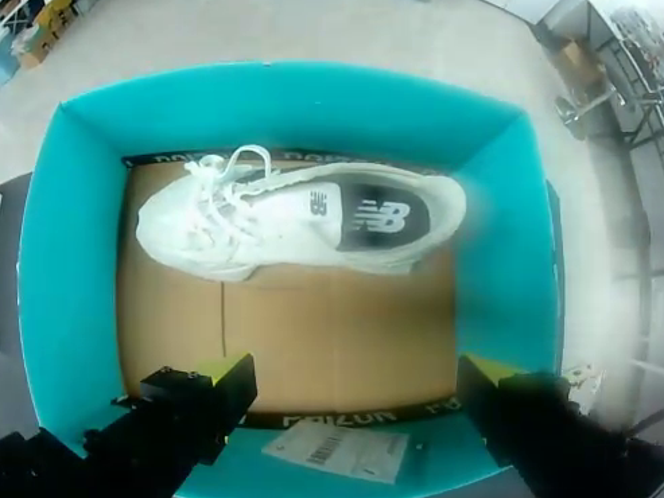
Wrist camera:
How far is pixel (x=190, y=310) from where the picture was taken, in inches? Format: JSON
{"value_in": 10.5}
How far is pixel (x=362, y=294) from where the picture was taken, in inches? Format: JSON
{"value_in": 11.3}
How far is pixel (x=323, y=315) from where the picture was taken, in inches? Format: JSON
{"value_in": 11.1}
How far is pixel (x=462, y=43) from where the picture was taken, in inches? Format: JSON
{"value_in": 52.1}
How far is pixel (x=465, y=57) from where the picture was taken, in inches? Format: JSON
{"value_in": 51.3}
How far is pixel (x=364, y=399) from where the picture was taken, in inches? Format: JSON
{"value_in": 10.7}
